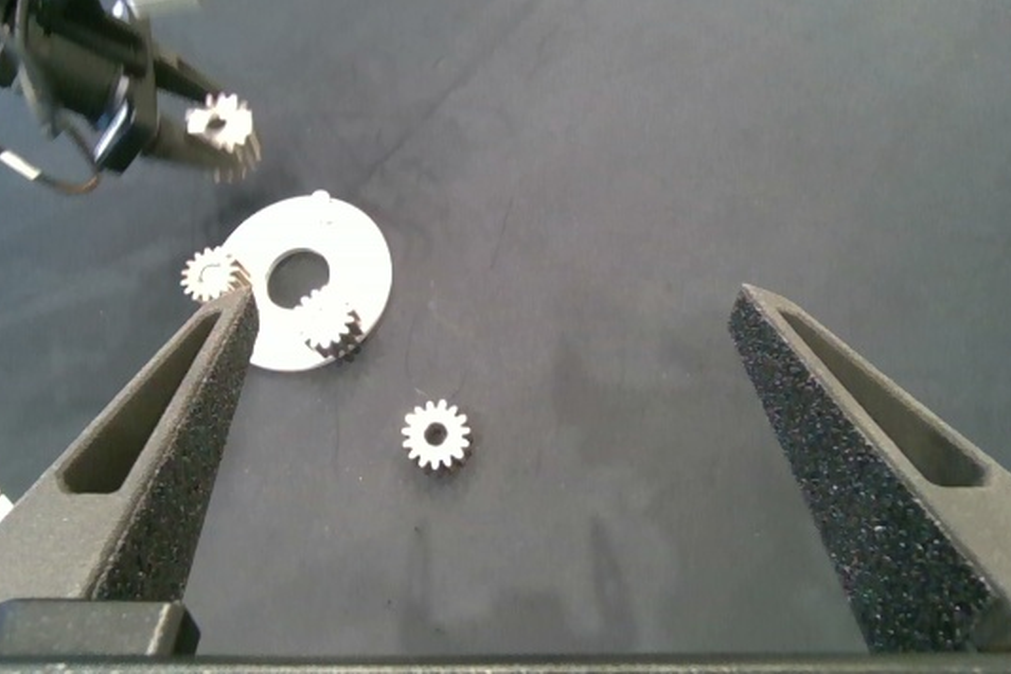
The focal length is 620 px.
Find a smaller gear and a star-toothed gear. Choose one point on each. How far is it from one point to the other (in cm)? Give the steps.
Smaller gear: pixel (436, 430), depth ~ 38.6 cm
Star-toothed gear: pixel (222, 124), depth ~ 43.3 cm
Difference in the image plane ~ 25.8 cm
Depth difference = 43.3 - 38.6 = 4.7 cm
Straight-line distance = sqrt(difference in the image plane**2 + depth difference**2) = sqrt(25.8**2 + 4.7**2) = 26.2 cm
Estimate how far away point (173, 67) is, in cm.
41.0
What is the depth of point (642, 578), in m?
0.351
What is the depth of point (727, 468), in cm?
36.6
